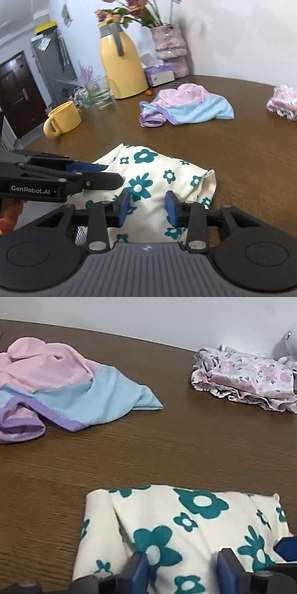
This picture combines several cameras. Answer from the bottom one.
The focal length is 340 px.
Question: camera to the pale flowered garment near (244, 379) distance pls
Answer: 45.9 cm.

